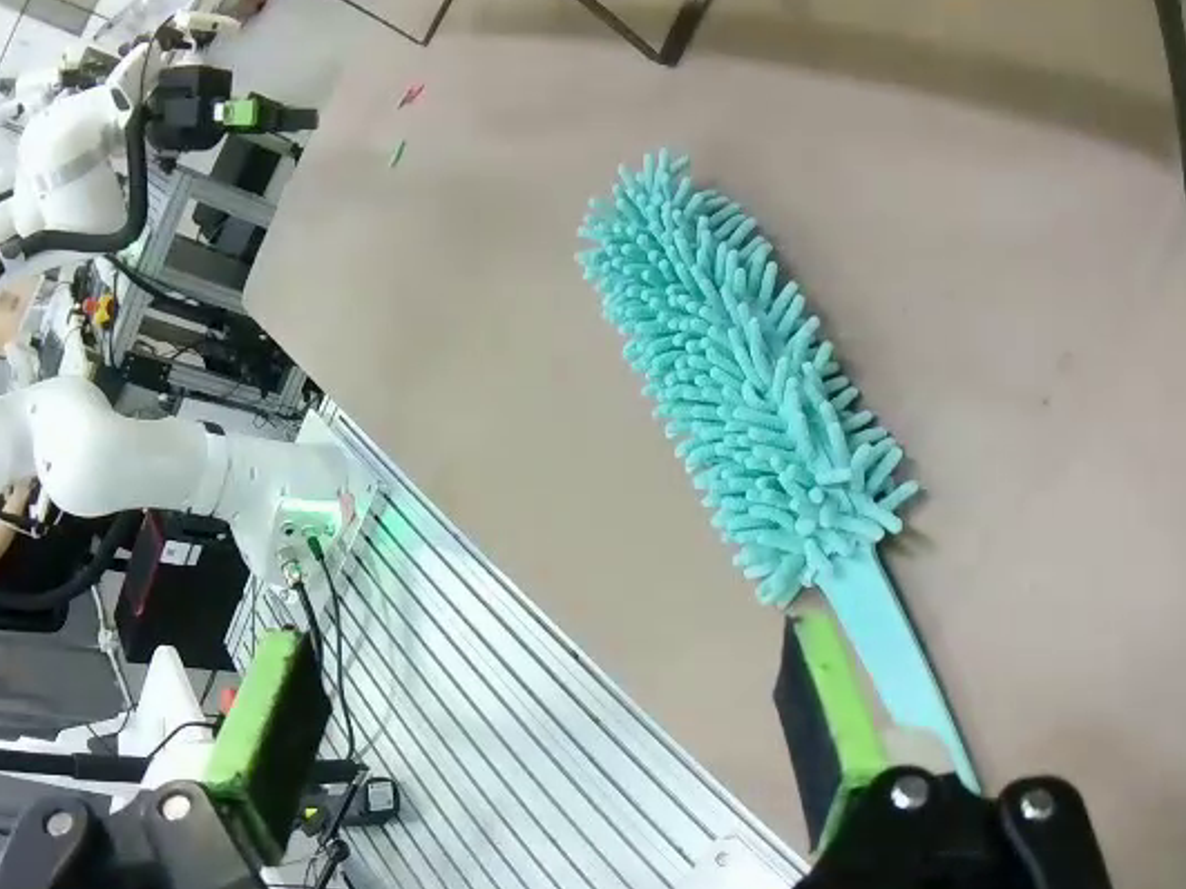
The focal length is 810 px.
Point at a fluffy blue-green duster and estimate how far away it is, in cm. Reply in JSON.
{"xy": [791, 461], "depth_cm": 39.9}
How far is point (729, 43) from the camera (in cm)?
52.5
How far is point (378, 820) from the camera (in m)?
0.819
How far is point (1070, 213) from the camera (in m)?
0.332
